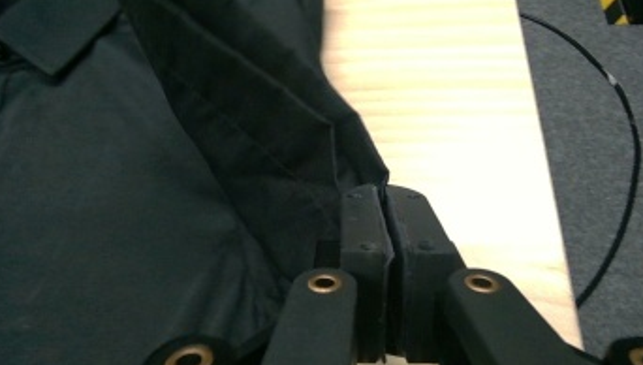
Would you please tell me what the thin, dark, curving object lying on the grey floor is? It appears to be a black cable.
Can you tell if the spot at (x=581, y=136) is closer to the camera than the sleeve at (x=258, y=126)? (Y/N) N
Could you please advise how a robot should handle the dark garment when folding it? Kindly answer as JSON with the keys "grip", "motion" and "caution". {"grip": "pinch the fabric gently but firmly near an edge", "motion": "lift slightly and fold slowly, then smooth out the creases", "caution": "avoid pulling hard, which could stretch the cloth or drag the whole garment"}
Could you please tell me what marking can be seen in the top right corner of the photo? There are yellow and black diagonal stripes in the top right corner.
